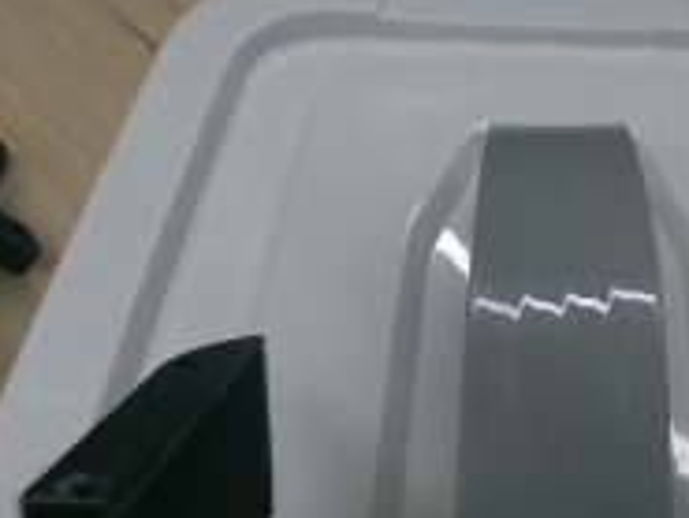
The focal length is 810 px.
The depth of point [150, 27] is 408 mm.
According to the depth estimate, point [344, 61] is 192 mm from the camera.
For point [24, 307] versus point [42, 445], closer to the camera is point [42, 445].
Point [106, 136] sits 366 mm from the camera.
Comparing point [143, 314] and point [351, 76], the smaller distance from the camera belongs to point [143, 314].
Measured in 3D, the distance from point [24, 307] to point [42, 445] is 213 mm.
